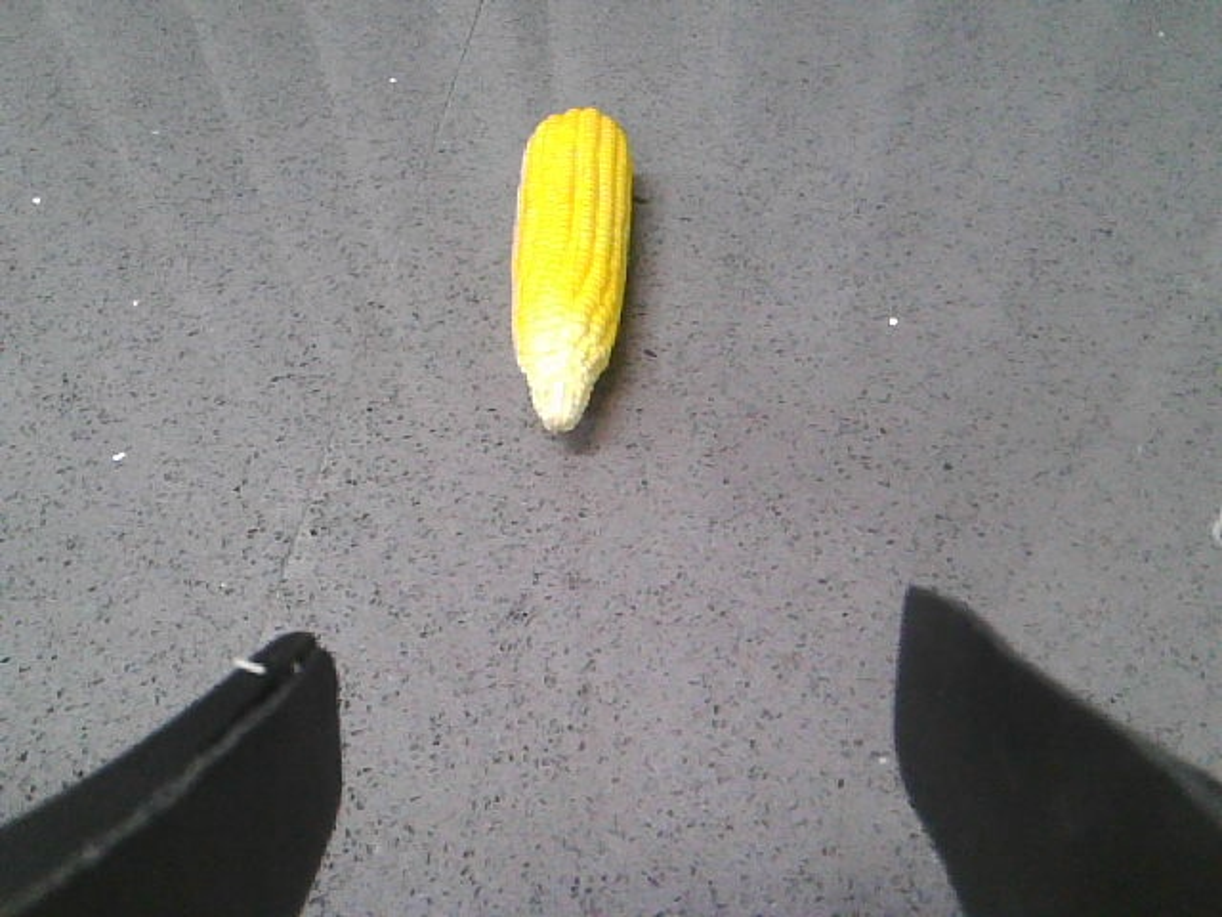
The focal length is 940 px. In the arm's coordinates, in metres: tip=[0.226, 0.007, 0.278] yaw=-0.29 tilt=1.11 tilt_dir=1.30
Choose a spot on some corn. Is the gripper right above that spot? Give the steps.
Corn: at (575, 191)
Spot straight below the gripper: below the picture
Error right in the picture ≈ -0.020 m
Error up in the picture ≈ 0.288 m
Picture right, in the arm's axes = (cos(yaw), sin(yaw)) = (cos(-0.29), sin(-0.29)) = (0.958, -0.286)
Picture up, in the arm's axes = (-sin(yaw), cos(yaw)) = (0.286, 0.958)
Move = error right × picture right + error up × picture up = -0.020 × (0.958, -0.286) + 0.288 × (0.286, 0.958) = (0.063, 0.282) m
New position = tip + move = (0.226, 0.007) + (0.063, 0.282) = (0.289, 0.289) m
Distance to move = √(0.063² + 0.282²) = 0.289 m
Lined up (within 0.02 m)? 0.289 ≥ 0.02, so no
